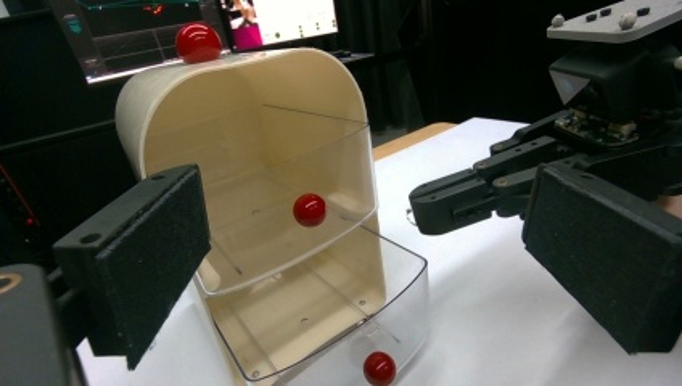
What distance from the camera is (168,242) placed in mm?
76

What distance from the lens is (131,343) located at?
0.208 ft

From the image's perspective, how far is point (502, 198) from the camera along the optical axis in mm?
186

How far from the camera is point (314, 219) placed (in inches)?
6.88

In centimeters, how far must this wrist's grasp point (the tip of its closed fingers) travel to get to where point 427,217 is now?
9.2

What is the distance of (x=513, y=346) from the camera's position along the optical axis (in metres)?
0.24

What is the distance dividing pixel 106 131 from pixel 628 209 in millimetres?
1212

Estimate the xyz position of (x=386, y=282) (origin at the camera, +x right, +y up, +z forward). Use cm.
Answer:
(3.5, -6.8, 26.6)

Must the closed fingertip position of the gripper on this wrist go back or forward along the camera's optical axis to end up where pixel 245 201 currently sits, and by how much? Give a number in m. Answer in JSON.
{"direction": "forward", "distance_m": 0.060}

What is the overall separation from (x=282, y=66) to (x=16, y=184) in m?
2.07

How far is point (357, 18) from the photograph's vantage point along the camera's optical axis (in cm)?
245.6

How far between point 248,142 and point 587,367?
0.32m

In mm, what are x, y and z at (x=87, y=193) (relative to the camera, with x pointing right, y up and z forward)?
(-1276, -3, 1746)

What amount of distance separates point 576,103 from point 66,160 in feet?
6.78

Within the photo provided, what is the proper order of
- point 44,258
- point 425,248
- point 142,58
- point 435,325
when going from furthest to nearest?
point 44,258, point 142,58, point 425,248, point 435,325

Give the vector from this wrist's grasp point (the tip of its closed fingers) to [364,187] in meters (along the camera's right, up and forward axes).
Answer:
(0.005, 0.006, 0.116)

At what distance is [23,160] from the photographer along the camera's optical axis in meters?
1.62

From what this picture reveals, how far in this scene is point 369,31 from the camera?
2.52 meters

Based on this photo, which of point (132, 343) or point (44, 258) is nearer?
point (132, 343)

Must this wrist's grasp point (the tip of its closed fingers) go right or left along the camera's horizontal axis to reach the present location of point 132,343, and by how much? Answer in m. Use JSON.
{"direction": "left", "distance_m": 0.048}

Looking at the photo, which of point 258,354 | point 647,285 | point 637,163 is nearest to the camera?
point 647,285

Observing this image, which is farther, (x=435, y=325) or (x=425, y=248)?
(x=425, y=248)

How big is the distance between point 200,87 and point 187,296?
206 millimetres

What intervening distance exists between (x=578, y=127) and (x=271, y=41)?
180.1cm

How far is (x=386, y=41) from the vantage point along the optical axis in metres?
2.59

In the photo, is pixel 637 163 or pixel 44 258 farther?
pixel 44 258

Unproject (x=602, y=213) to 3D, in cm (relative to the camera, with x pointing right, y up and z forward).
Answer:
(5.1, -0.4, 6.8)
